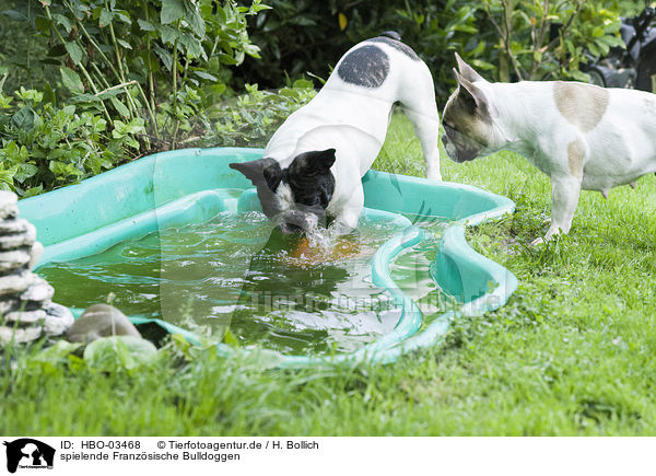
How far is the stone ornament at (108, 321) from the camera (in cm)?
225.6
